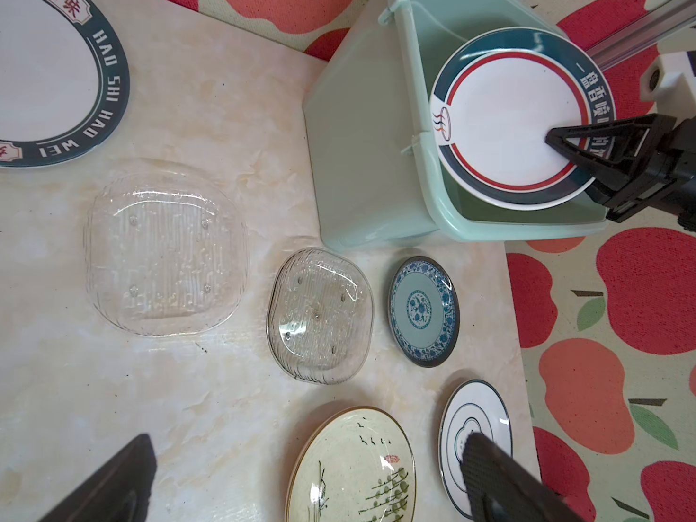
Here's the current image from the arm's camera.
Please say which is farther from the gripper's fingertips: the small teal plate located at [423, 311] or the cream plate located at [350, 502].
the small teal plate

With respect to the picture, does the cream plate located at [350, 502] head down or up to reach the mint-green plastic bin located at [388, 194]?
up

Depth from the camera, the small teal plate located at [423, 311] as reference: is the mint-green plastic bin located at [388, 194] farther or closer?
closer

Should the gripper translate right or left in the image frame to increase separation from the mint-green plastic bin located at [388, 194]?
left

